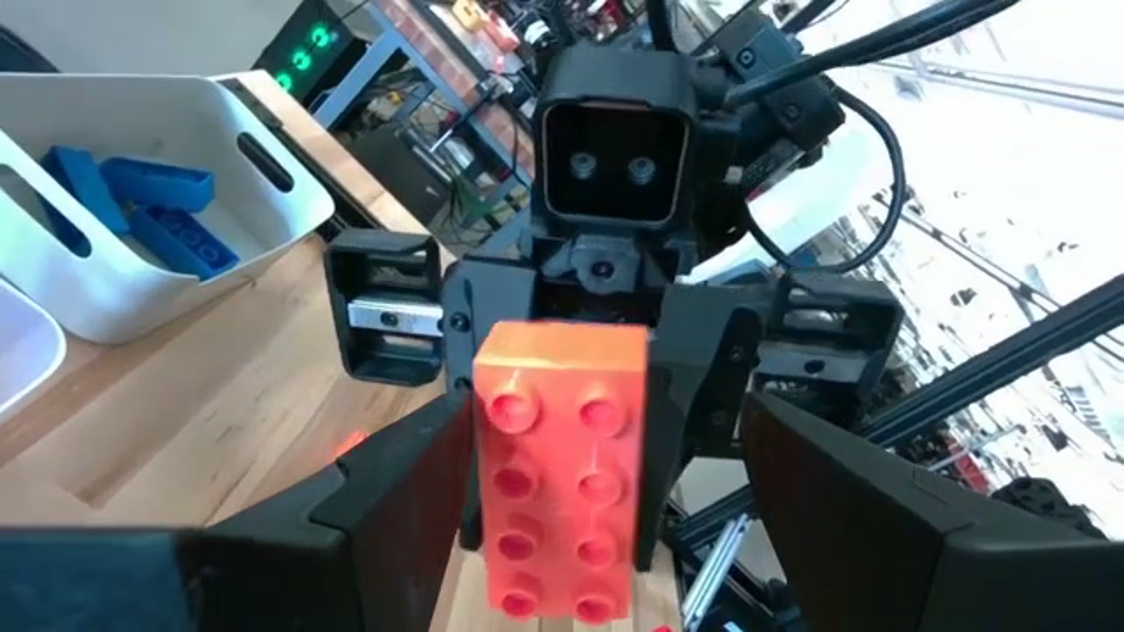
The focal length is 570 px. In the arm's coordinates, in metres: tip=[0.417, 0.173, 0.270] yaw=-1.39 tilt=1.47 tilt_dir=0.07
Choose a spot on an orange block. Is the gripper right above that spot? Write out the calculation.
Orange block: at (559, 371)
Where the gripper would land: (583, 445)
Offset right in the picture ~ -0.013 m
Offset up in the picture ~ 0.007 m
Picture right, in the arm's axes = (cos(yaw), sin(yaw)) = (cos(-1.39), sin(-1.39)) = (0.180, -0.984)
Picture up, in the arm's axes = (-sin(yaw), cos(yaw)) = (0.984, 0.180)
Move = offset right * picture right + offset up * picture up = -0.013 * (0.180, -0.984) + 0.007 * (0.984, 0.180) = (0.005, 0.014) m
Goal = tip + move = (0.417, 0.173) + (0.005, 0.014) = (0.422, 0.187) m
Distance to move = sqrt(0.005**2 + 0.014**2) = 0.015 m
Lined up (within 0.02 m)? 0.015 < 0.02, so yes
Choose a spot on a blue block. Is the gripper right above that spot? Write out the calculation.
Blue block: at (169, 234)
Where the gripper would land: (583, 445)
Offset right in the picture ~ -0.150 m
Offset up in the picture ~ 0.276 m
Picture right, in the arm's axes = (cos(yaw), sin(yaw)) = (cos(-1.39), sin(-1.39)) = (0.180, -0.984)
Picture up, in the arm's axes = (-sin(yaw), cos(yaw)) = (0.984, 0.180)
Move = offset right * picture right + offset up * picture up = -0.150 * (0.180, -0.984) + 0.276 * (0.984, 0.180) = (0.245, 0.197) m
Goal = tip + move = (0.417, 0.173) + (0.245, 0.197) = (0.662, 0.370) m
Distance to move = sqrt(0.245**2 + 0.197**2) = 0.314 m
Lined up (within 0.02 m)? 0.314 >= 0.02, so no
